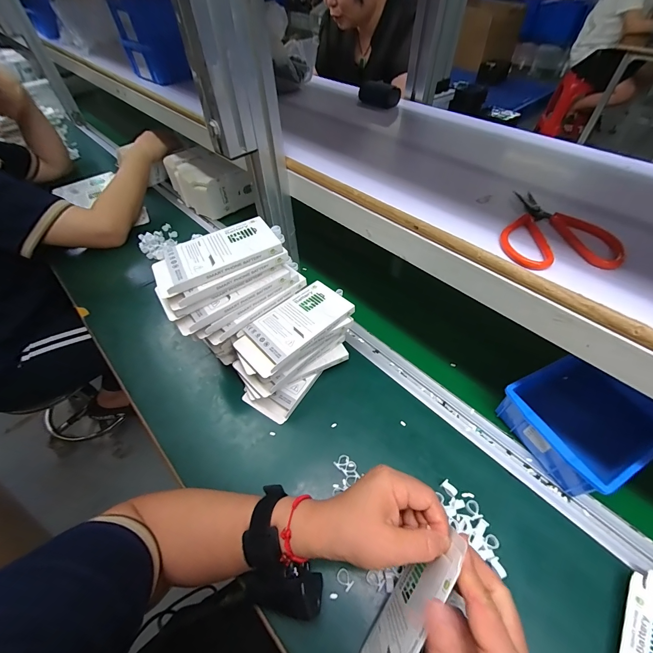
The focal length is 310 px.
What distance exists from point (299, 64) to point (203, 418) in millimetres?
639

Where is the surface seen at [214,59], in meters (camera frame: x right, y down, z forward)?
(-0.109, -0.259, 0.306)

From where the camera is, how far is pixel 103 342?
528 millimetres

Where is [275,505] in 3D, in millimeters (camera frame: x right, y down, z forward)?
(-47, 167, 293)

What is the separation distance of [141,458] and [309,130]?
113.3 cm

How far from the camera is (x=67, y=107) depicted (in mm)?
990

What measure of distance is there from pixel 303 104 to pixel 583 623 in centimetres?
76.9

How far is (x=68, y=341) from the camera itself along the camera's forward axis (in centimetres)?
76.0

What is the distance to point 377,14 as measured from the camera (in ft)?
2.87

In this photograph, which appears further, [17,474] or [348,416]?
[17,474]

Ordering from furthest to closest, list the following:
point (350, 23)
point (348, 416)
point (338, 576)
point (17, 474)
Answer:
point (17, 474), point (350, 23), point (348, 416), point (338, 576)

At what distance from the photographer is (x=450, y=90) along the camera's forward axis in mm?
2173

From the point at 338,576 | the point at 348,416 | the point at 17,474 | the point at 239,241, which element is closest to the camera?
the point at 338,576

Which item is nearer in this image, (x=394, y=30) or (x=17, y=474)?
(x=394, y=30)

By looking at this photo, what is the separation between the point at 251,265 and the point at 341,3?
0.90 metres

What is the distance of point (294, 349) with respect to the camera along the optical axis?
15.19 inches

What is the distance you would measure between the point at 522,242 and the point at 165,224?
684 mm

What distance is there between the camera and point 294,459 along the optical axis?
395 millimetres

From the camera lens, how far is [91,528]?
0.864ft

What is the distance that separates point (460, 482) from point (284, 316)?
297 mm

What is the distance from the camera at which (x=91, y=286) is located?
624 millimetres

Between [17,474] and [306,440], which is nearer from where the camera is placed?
[306,440]

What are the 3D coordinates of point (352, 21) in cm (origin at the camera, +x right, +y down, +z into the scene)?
(7.1, -84.1, 86.8)
